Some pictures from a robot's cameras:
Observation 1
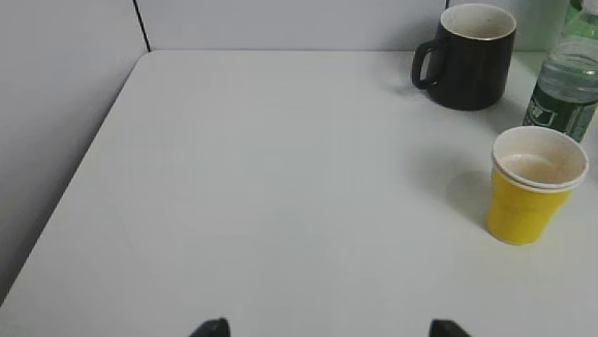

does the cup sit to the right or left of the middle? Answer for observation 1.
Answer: right
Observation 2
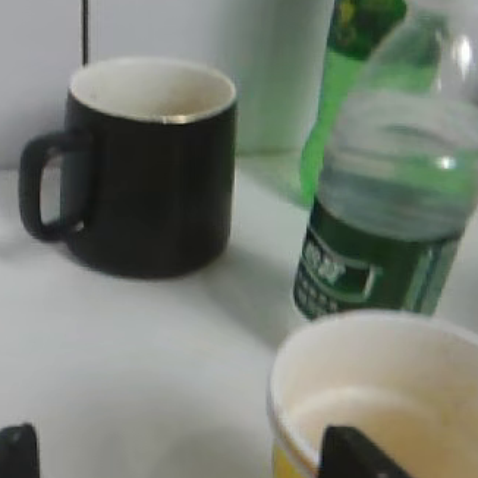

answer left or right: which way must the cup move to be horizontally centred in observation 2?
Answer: right
